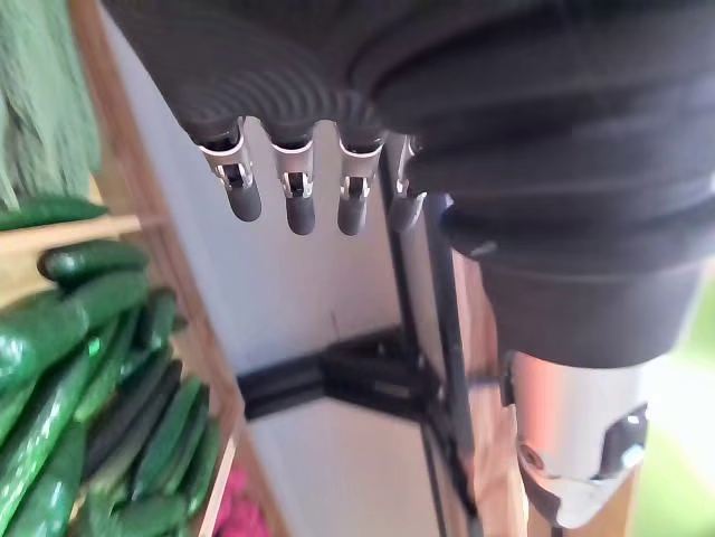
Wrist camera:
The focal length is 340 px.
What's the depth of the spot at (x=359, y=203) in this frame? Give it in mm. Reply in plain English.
The depth of the spot at (x=359, y=203) is 161 millimeters.
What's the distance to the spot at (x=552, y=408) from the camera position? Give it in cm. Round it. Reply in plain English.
The spot at (x=552, y=408) is at a depth of 12 centimeters.
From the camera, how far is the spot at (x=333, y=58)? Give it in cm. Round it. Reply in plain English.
The estimated depth of the spot at (x=333, y=58) from the camera is 6 centimeters.
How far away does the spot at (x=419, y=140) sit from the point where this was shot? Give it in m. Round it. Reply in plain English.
From the lens, the spot at (x=419, y=140) is about 0.07 meters away.
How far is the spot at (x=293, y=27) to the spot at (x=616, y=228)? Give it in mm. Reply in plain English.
distance from the spot at (x=293, y=27) to the spot at (x=616, y=228) is roughly 68 millimeters
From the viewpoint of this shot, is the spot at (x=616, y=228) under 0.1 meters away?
yep
